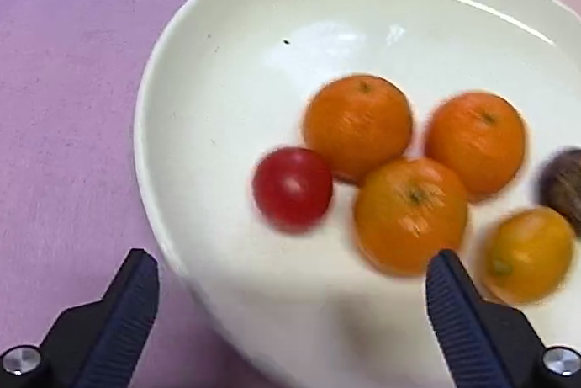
Any idea how wide the cherry tomato is?
a) 2.9 cm b) 4.3 cm
Answer: a
Which one is closer to the lens, the plate or the yellow fruit, in this image?
a) the yellow fruit b) the plate
Answer: a
